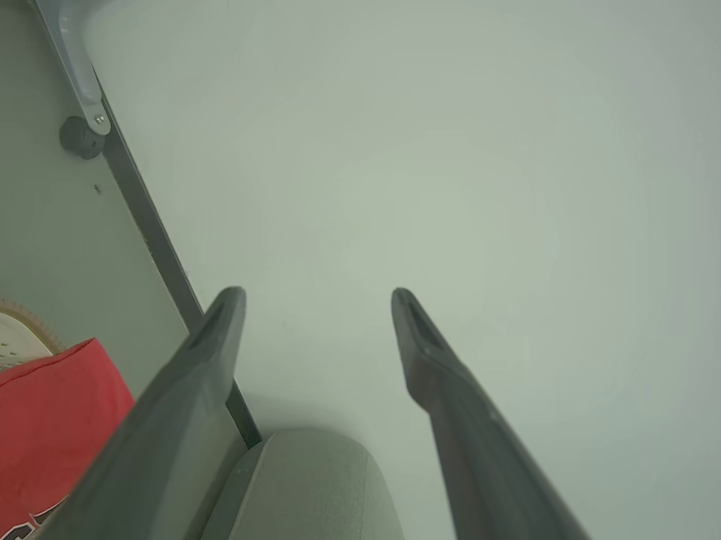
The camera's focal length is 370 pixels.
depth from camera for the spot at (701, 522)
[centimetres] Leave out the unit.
80.1
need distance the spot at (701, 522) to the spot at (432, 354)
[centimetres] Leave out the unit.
115.2
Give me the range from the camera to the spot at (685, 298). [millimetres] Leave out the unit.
606
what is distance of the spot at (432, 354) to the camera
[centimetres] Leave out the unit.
9.0
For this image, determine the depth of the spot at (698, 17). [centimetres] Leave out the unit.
46.4
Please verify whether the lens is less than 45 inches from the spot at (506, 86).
yep
